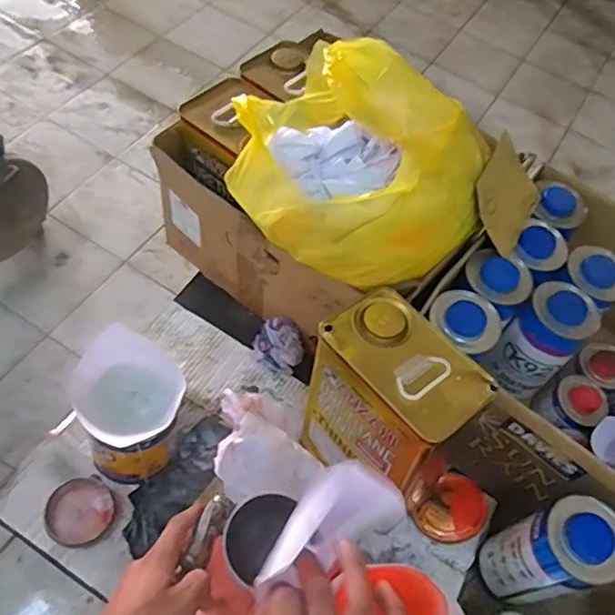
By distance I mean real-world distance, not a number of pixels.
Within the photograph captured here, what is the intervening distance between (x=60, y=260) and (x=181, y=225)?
948 millimetres

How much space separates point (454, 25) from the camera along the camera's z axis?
247.7 centimetres

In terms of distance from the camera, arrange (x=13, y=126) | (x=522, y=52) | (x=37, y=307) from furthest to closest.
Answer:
(x=522, y=52)
(x=13, y=126)
(x=37, y=307)

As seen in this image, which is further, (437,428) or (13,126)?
(13,126)

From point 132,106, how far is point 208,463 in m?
1.66

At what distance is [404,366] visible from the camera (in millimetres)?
589

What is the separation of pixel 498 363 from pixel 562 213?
0.726 feet

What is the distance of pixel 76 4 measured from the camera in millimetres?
2222

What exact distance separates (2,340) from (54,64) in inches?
43.02

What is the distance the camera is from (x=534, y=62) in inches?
97.60

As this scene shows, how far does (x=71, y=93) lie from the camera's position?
79.46 inches

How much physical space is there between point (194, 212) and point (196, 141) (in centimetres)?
9.6

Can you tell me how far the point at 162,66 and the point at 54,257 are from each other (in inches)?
39.71

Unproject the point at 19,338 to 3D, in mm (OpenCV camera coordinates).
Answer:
(-739, 81, 1530)

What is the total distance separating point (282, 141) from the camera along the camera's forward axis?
2.054 feet

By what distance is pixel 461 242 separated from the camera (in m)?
0.72

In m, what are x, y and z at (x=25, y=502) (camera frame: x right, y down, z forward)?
(-0.330, 0.229, 0.699)

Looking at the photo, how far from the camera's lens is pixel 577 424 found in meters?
0.77

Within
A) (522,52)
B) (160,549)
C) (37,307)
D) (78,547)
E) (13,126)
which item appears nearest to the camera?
(160,549)

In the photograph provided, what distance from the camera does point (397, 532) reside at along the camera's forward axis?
2.369 ft

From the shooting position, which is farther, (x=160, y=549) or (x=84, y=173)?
(x=84, y=173)

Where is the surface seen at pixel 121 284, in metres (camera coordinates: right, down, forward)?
(-0.521, -0.065, 1.670)

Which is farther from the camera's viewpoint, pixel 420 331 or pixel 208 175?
pixel 208 175
